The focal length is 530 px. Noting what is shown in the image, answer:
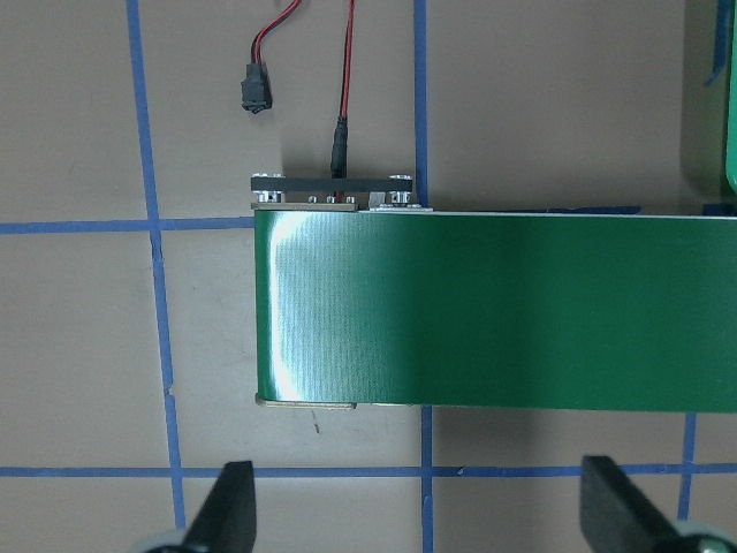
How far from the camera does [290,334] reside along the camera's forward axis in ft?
1.344

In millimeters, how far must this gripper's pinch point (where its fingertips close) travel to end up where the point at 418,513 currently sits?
390

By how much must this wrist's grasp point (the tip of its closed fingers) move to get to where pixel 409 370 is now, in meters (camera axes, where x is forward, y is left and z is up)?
(0.249, -0.016, -0.013)

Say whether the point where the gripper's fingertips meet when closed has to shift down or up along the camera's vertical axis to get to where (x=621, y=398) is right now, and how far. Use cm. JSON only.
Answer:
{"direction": "down", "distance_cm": 3.3}

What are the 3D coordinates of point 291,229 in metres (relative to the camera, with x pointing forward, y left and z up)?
(0.398, 0.059, 0.036)

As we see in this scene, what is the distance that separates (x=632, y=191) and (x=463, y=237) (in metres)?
0.171

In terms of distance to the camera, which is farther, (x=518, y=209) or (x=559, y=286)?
(x=518, y=209)

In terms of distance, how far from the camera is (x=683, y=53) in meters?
0.435

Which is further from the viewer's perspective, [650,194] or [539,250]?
[650,194]

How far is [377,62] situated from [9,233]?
0.362 m

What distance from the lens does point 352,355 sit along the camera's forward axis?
0.410 m

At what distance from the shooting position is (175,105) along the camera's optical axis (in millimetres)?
458

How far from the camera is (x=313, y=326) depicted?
40.8cm

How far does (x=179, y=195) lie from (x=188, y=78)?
9.9cm

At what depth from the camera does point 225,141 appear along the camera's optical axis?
0.461 meters

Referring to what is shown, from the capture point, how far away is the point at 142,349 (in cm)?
49.6

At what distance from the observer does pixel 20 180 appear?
1.555ft

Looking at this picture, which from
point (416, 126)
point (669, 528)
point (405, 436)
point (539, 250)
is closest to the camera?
point (669, 528)

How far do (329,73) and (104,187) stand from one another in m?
0.223

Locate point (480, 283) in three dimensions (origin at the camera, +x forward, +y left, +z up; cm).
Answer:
(39.8, -8.1, -0.4)

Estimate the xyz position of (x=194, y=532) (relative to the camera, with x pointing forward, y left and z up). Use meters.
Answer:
(0.112, 0.037, -0.053)

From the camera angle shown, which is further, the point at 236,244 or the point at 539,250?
the point at 236,244

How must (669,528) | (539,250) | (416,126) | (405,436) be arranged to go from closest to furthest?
(669,528) → (539,250) → (416,126) → (405,436)

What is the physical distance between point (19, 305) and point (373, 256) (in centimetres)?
34.4

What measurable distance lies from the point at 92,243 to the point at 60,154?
0.081 m

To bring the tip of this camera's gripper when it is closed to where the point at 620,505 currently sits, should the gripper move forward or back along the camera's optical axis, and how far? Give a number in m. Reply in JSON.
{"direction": "back", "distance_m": 0.040}

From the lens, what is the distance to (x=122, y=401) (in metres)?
0.505
